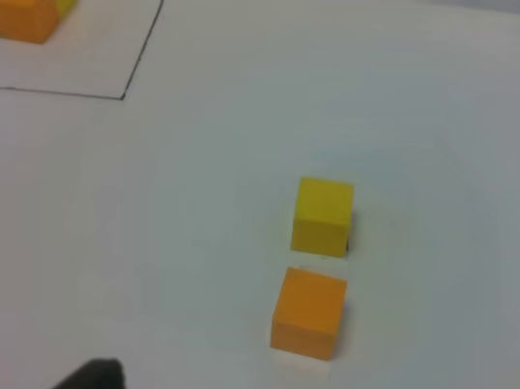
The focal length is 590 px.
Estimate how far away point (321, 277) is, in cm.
38.1
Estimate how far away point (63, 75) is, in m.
0.53
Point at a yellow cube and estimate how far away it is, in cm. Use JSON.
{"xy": [323, 212], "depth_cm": 41.2}
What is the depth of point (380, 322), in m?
0.41
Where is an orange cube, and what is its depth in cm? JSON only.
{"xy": [310, 304], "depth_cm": 36.9}
